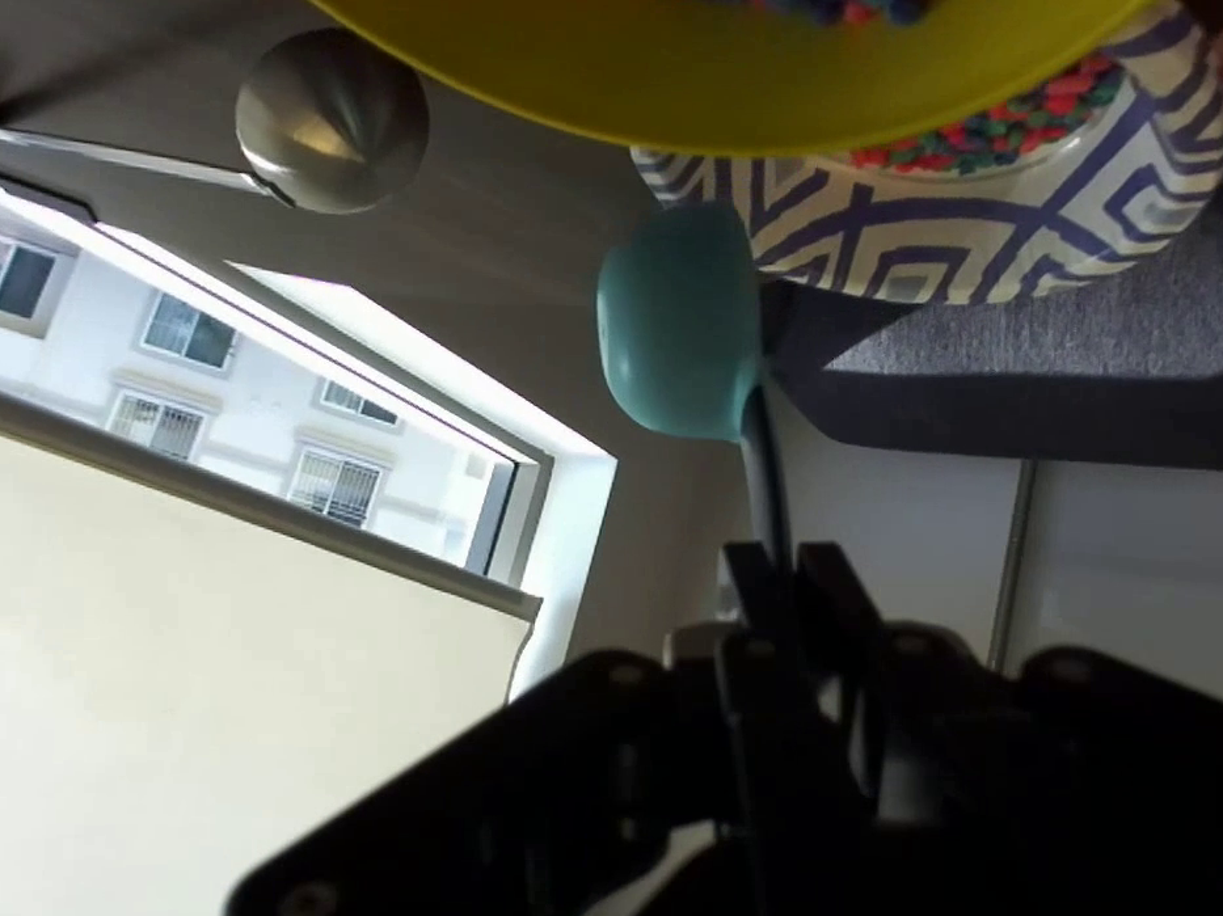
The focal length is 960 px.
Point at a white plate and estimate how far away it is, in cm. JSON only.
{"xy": [910, 249], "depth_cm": 33.8}
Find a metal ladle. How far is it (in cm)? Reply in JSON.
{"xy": [334, 118], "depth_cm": 34.1}
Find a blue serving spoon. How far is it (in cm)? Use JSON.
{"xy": [682, 328], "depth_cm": 18.7}
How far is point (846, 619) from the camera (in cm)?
13.8
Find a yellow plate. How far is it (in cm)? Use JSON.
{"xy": [686, 93], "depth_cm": 21.9}
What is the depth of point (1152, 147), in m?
0.249
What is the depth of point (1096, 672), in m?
0.119
